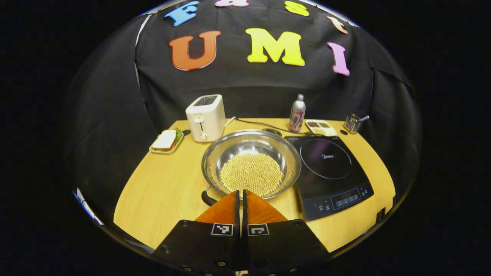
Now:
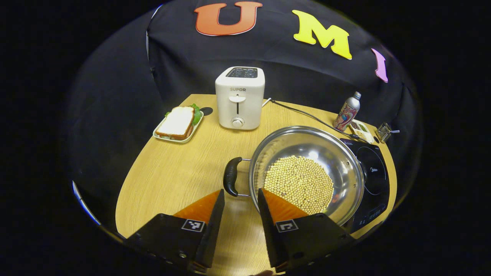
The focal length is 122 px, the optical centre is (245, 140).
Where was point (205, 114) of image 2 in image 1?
[184, 134]
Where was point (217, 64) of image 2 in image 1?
[192, 94]
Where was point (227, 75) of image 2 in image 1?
[195, 104]
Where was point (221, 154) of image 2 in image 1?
[194, 160]
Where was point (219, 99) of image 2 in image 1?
[190, 123]
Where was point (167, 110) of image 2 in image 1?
[158, 133]
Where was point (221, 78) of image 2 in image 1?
[190, 107]
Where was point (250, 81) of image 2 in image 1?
[209, 106]
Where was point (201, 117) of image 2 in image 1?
[181, 136]
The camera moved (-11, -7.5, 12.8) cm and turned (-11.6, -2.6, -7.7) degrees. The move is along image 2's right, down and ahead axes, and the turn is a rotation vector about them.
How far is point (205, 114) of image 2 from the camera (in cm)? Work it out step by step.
In image 1: (184, 134)
Lens distortion: too large to triangulate
Depth by eye ~ 40.0 cm
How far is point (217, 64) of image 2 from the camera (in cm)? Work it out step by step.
In image 1: (192, 94)
Lens distortion: too large to triangulate
Depth by eye ~ 47.1 cm
